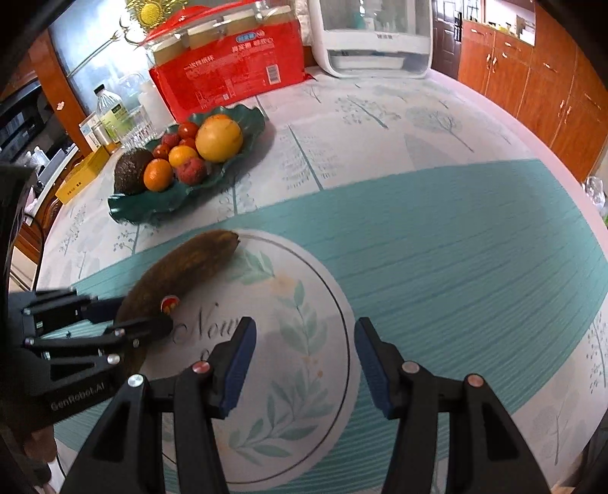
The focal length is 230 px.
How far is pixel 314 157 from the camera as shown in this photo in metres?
0.23

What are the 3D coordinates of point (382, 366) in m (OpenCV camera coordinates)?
(0.029, 0.039, 0.078)

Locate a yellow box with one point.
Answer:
(81, 175)

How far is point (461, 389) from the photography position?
62 mm

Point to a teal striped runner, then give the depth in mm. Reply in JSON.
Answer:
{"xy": [456, 236], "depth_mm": 159}

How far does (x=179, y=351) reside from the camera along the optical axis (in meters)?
0.14

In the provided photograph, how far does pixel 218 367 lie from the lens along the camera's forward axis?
0.08 meters

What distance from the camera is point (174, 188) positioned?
0.23 m

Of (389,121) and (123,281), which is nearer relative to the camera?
(123,281)

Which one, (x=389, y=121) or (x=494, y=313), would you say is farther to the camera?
(x=389, y=121)

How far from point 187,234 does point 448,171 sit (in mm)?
271

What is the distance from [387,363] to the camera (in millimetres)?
79

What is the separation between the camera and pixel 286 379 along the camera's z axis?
12.8cm

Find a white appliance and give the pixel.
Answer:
(372,38)

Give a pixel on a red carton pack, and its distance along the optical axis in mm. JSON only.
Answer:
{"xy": [235, 76], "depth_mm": 313}

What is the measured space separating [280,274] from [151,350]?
4.85 inches

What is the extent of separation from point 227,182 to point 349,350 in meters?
0.20

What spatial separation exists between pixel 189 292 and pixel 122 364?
0.299 ft

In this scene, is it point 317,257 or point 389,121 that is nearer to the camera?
point 317,257

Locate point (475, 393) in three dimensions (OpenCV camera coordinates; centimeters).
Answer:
(5.9, 4.6, 5.4)

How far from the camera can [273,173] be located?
8.75 inches
